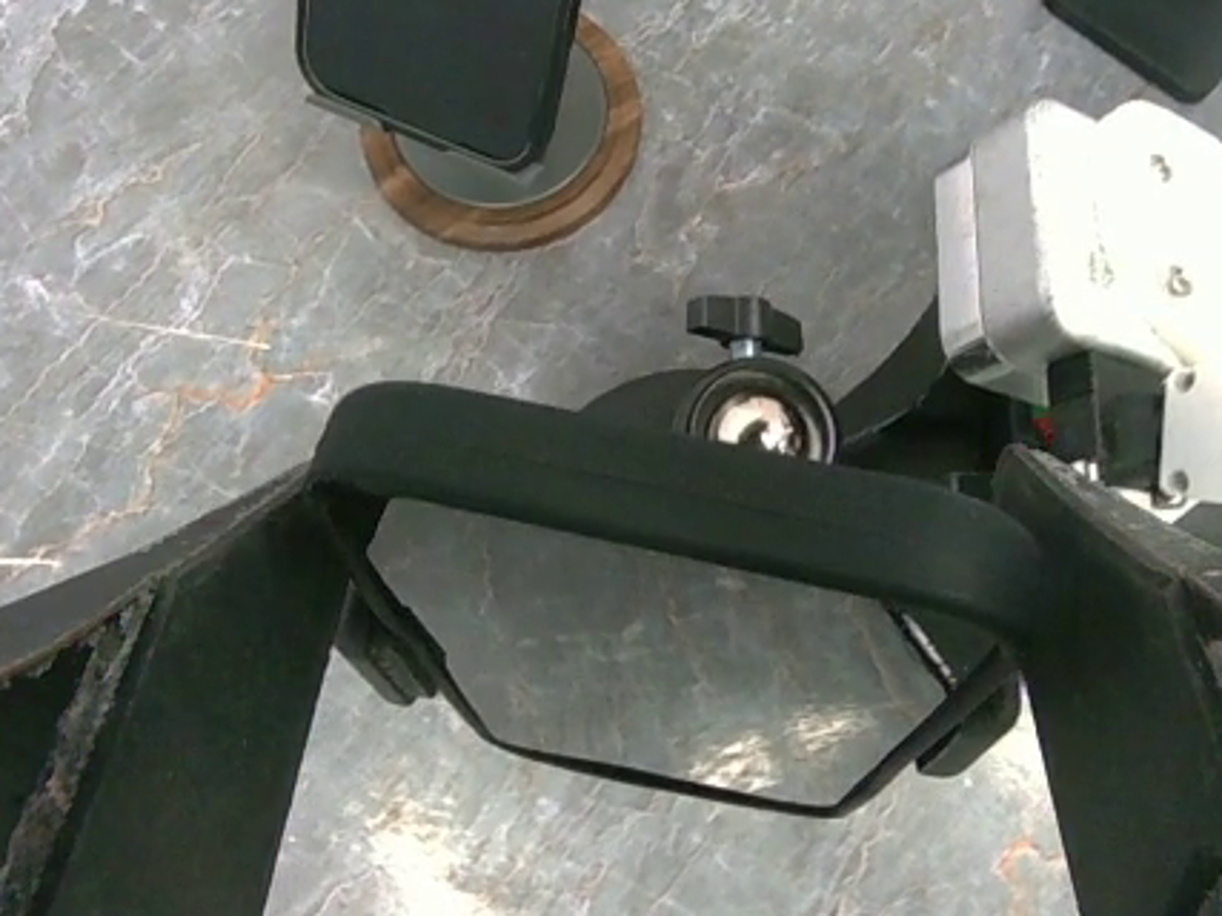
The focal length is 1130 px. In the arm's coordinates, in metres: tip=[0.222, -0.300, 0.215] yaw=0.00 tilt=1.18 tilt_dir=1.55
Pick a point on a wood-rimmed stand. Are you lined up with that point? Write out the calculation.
Wood-rimmed stand: pixel (462, 201)
Going straight down, the gripper lands at: (673, 482)
Error right in the image ~ -0.063 m
Error up in the image ~ 0.126 m
Image right, in the arm's axes = (cos(yaw), sin(yaw)) = (cos(0.00), sin(0.00)) = (1.000, 0.000)
Image up, in the arm's axes = (-sin(yaw), cos(yaw)) = (0.000, 1.000)
Move = error right * image right + error up * image up = -0.063 * (1.000, 0.000) + 0.126 * (0.000, 1.000) = (-0.063, 0.126) m
Goal = tip + move = (0.222, -0.300) + (-0.063, 0.126) = (0.159, -0.174) m
Distance to move = sqrt((-0.063)**2 + 0.126**2) = 0.141 m
Lined up (within 0.02 m)? 0.141 >= 0.02, so no
